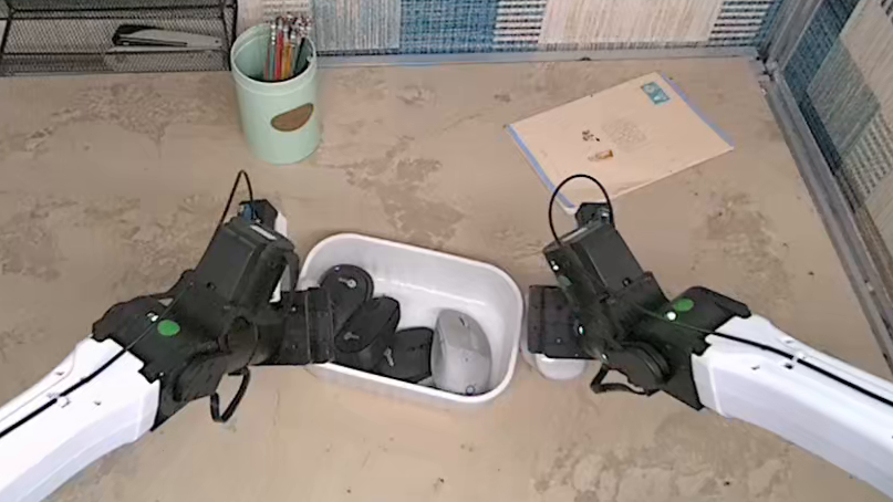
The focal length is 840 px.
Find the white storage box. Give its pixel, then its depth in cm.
(424, 281), 97.3 cm
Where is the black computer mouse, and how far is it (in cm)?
(406, 356), 91.3 cm
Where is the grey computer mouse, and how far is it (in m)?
(461, 355), 0.889 m
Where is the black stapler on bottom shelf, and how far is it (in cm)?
(126, 35), 112.0 cm
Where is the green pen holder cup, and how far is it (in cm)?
(280, 118), 104.0 cm
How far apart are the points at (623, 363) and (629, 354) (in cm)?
1.3
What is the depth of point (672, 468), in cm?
86.0
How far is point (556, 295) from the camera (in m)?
0.799
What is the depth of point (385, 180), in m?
1.099
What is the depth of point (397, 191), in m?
1.084
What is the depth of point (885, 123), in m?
1.036
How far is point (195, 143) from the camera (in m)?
1.144
